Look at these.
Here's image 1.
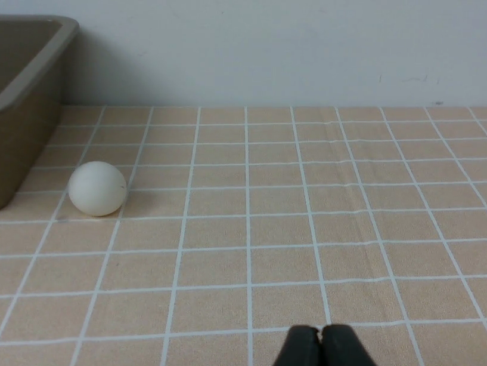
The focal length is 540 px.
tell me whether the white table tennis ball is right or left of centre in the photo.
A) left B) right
A) left
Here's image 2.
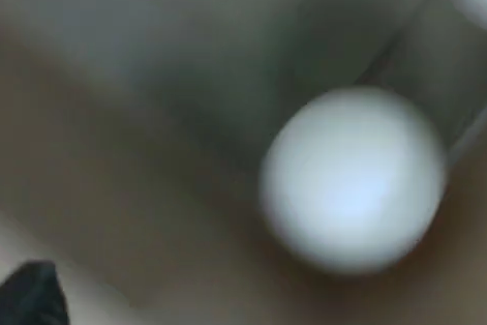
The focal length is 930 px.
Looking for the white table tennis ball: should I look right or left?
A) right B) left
A) right
